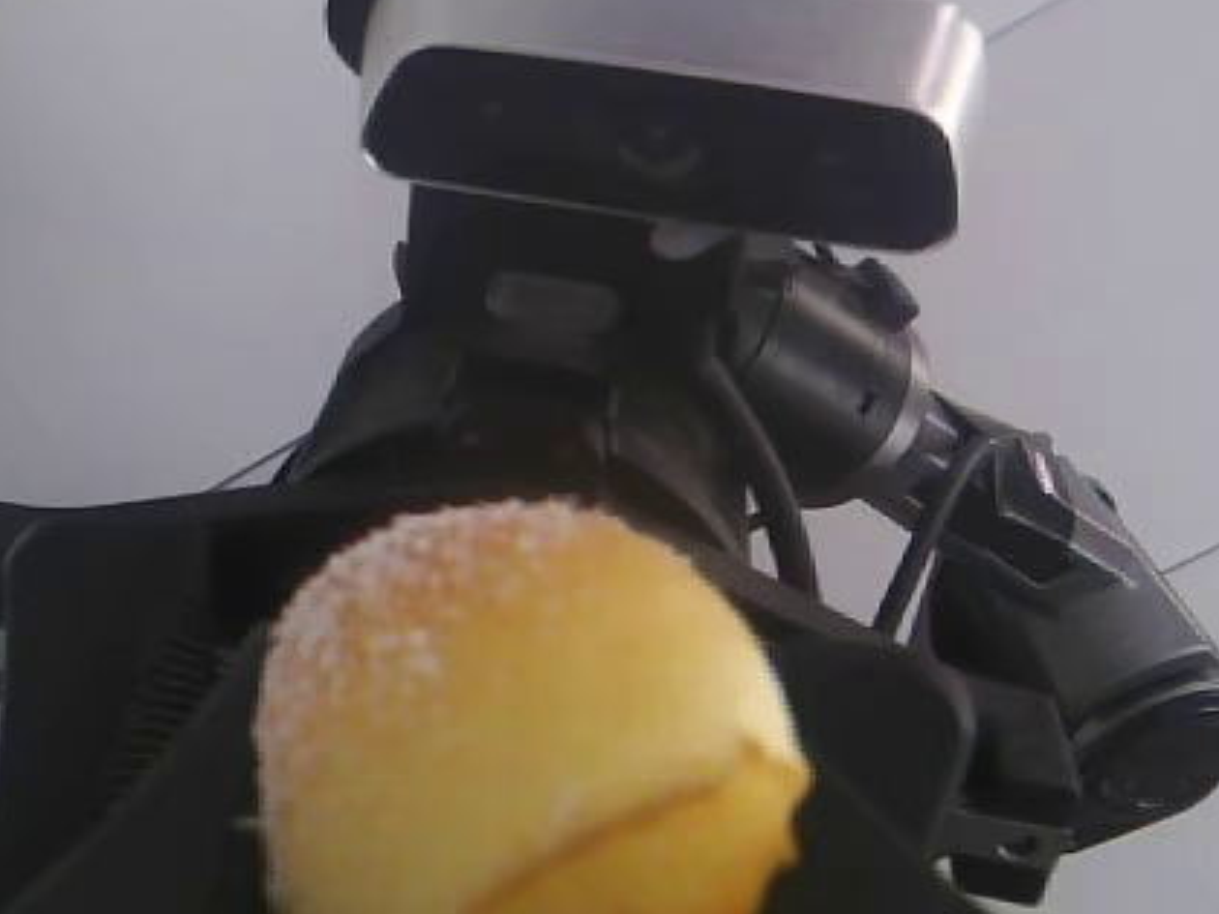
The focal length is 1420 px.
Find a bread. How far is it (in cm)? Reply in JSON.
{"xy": [535, 779], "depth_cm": 7.7}
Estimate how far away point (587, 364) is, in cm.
21.3
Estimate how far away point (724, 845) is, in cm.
8.0
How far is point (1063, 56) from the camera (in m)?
0.938
